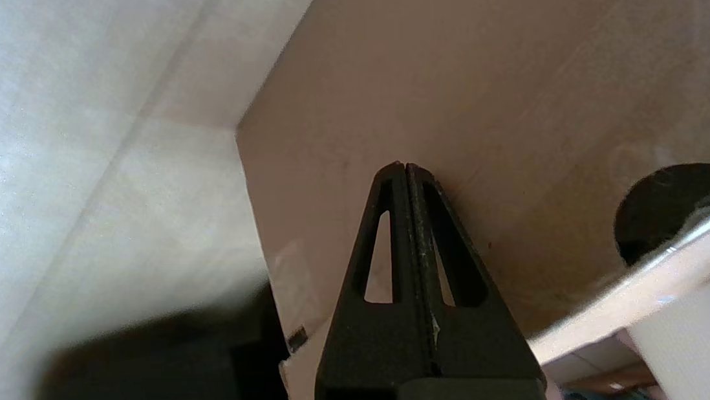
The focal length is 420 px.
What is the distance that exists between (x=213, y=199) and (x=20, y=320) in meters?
0.188

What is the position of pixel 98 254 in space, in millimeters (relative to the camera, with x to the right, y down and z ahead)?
(-171, 36, 286)

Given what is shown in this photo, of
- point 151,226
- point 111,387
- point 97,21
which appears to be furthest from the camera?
point 111,387

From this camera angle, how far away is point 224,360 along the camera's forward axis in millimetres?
426

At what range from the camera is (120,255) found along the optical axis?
0.970 ft

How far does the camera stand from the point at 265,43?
188 mm

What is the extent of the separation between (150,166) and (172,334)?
302mm

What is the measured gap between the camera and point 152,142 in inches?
8.48

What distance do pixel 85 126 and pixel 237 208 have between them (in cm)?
11.8

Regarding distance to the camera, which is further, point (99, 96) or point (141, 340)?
point (141, 340)

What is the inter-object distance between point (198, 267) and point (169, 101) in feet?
0.630

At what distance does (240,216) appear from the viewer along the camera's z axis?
30.8 cm

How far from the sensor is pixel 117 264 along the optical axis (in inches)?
11.96

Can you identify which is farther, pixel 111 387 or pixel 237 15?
pixel 111 387

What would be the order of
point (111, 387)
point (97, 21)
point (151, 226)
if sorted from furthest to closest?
point (111, 387) → point (151, 226) → point (97, 21)

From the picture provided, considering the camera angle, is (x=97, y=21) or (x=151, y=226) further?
(x=151, y=226)

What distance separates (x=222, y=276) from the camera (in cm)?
38.5

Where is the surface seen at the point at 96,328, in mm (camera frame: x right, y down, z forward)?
(-231, 115, 384)

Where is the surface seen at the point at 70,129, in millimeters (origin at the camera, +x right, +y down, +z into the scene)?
(-127, -31, 191)

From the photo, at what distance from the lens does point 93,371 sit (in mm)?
387

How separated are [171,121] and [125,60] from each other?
0.040m

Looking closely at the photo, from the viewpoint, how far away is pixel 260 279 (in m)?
0.423

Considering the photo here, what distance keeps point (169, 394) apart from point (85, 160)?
0.873 feet
